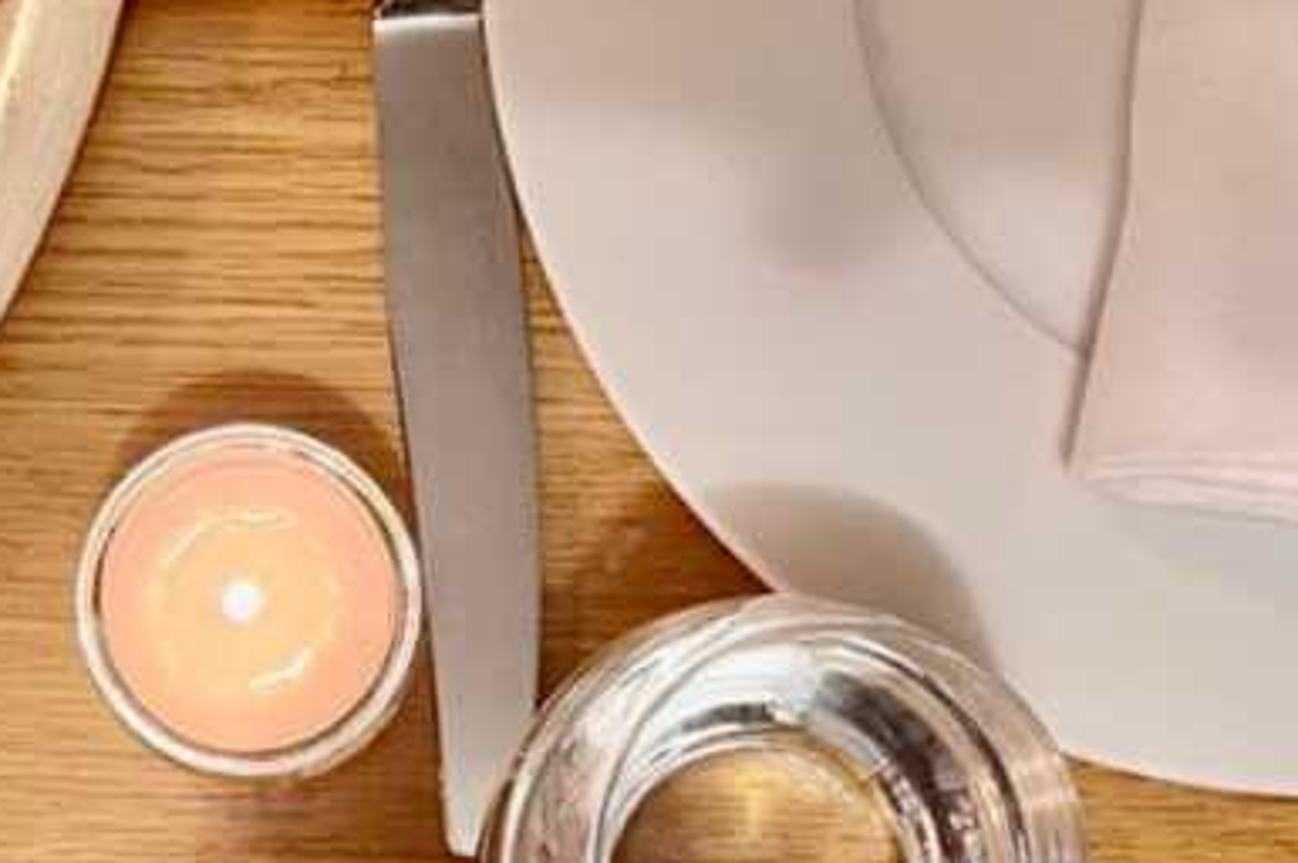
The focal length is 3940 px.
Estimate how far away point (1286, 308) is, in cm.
53.7
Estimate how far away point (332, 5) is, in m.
0.59
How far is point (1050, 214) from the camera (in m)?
0.56
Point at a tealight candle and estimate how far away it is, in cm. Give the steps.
Location: (251, 601)
Edges: (180, 439), (325, 766)
Size in the image = sqrt((325 - 180)**2 + (766 - 439)**2) = 358 px
Real size ~ 5.4 cm
Distance = focal length * real size / size in the image = 3940 * 5.4 / 358 = 59.4 cm
